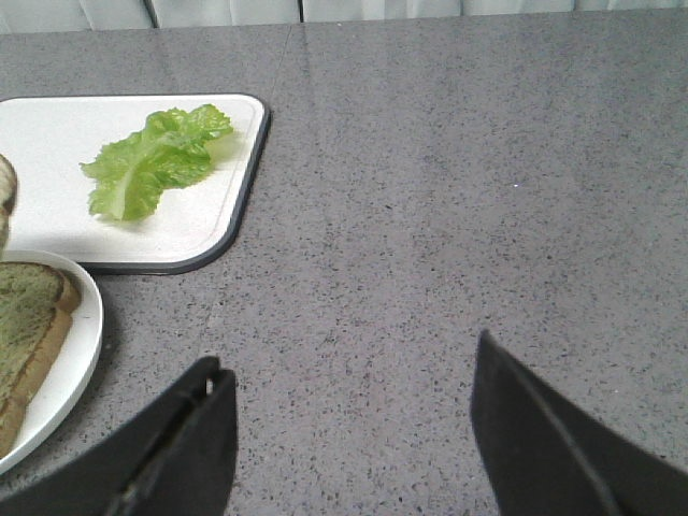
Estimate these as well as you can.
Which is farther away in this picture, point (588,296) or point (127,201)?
Point (127,201).

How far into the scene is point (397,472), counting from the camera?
Approximately 280 mm.

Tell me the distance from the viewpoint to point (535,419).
Approximately 83 mm.

